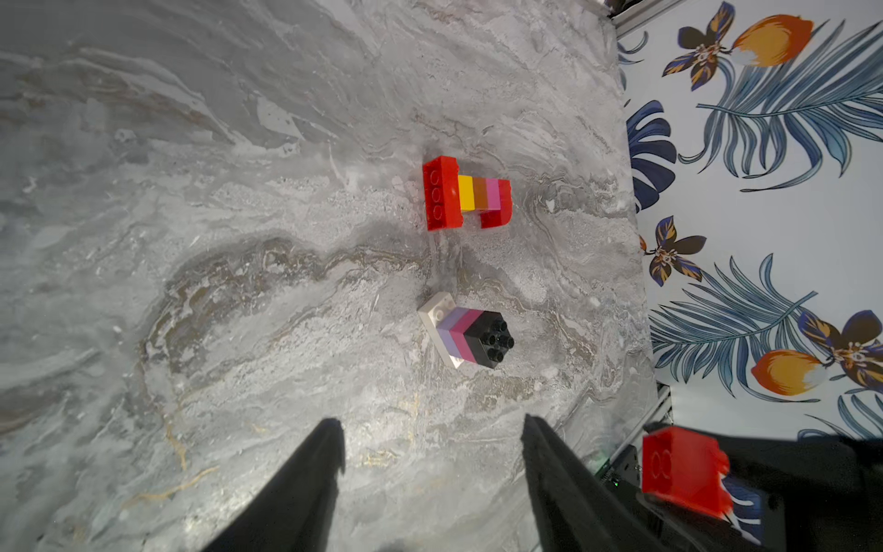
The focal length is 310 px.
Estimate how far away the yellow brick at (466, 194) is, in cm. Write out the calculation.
Real size ~ 3.2 cm
Opposite edges: (465, 176), (468, 210)
Apparent size = sqrt((468 - 465)**2 + (210 - 176)**2) = 34 px
Distance from the camera = focal length * real size / apparent size = 310 * 3.2 / 34 = 29.2 cm
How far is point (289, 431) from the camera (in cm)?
23.2
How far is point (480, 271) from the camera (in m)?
0.356
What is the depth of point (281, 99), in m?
0.237
